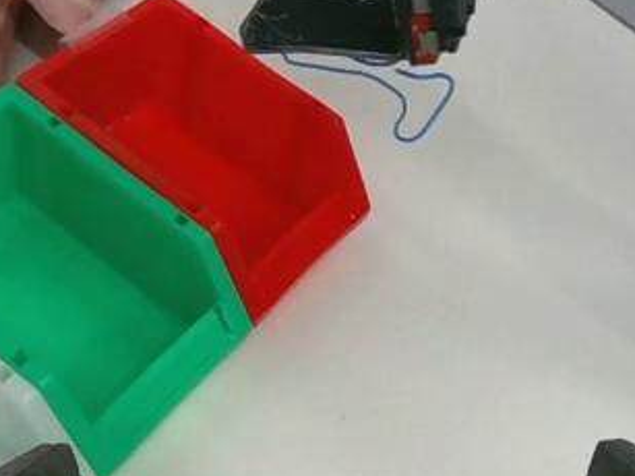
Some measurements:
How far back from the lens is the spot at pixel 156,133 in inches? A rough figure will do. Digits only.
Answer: 23
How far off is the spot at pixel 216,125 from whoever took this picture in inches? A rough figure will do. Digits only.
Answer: 23
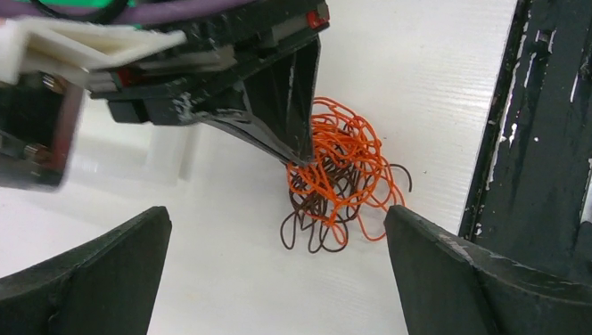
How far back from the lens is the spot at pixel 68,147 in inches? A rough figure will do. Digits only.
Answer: 4
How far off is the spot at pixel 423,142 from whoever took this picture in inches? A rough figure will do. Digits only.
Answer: 12
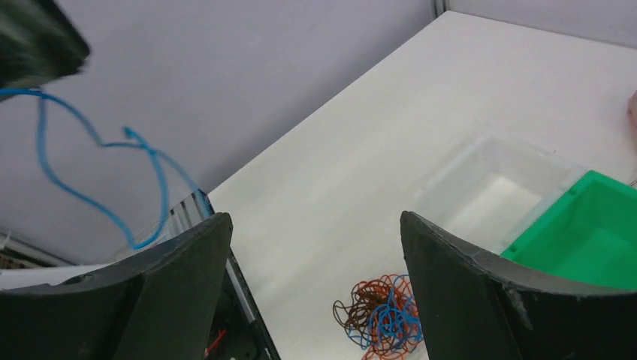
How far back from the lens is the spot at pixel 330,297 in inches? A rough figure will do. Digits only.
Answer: 18
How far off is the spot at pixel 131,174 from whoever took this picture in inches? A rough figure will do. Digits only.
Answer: 25
